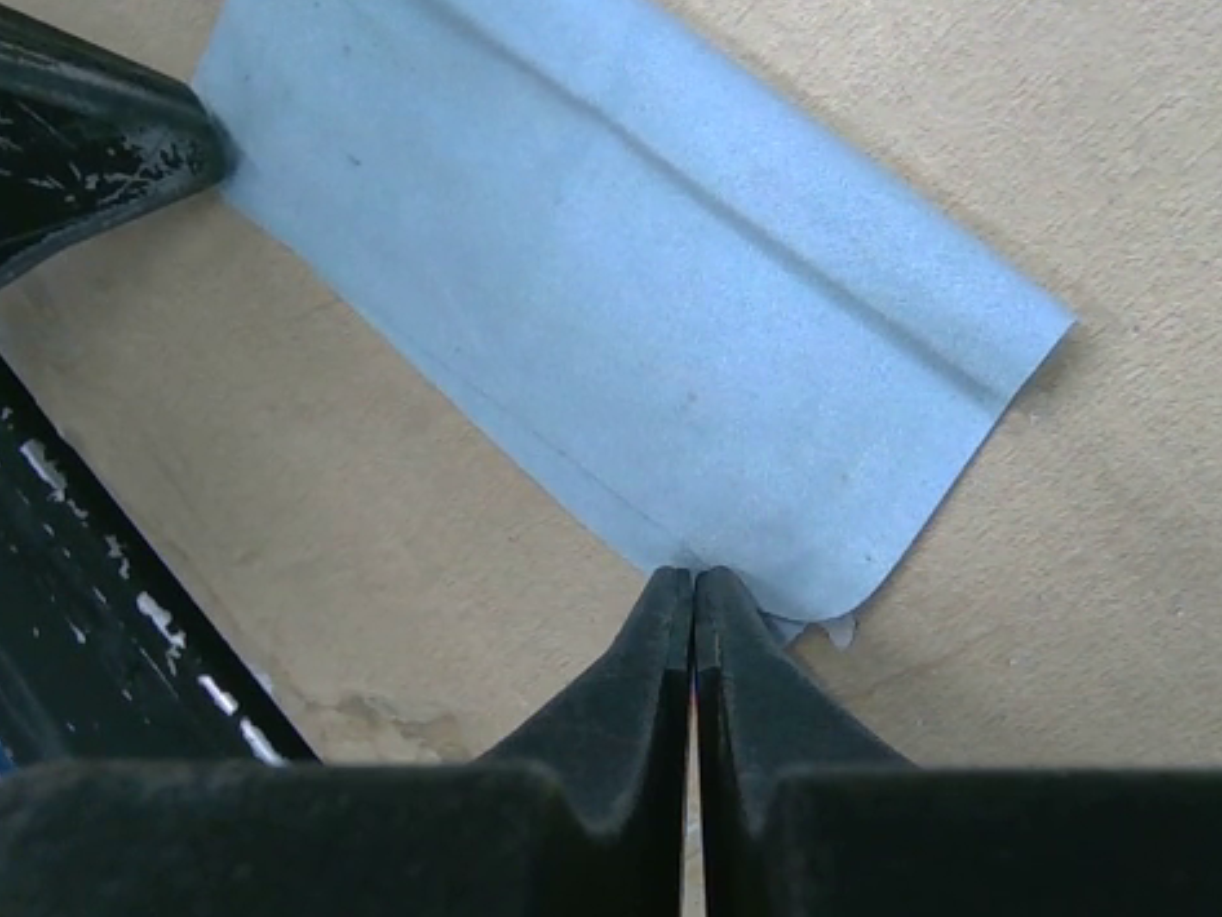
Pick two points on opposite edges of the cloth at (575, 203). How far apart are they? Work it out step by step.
True size: about 6.7 cm
Edges: (441, 389), (698, 36)
Apparent size = sqrt((698 - 441)^2 + (389 - 36)^2) = 437 px
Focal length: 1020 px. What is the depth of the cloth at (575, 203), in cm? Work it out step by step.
Depth = focal length * true size / apparent size = 1020 * 6.7 / 437 = 15.6 cm
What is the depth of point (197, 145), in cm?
16.2
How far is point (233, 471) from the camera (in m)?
0.183
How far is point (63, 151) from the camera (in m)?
0.146
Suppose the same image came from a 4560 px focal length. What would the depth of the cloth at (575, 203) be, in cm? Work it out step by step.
Depth = focal length * true size / apparent size = 4560 * 6.7 / 437 = 69.9 cm
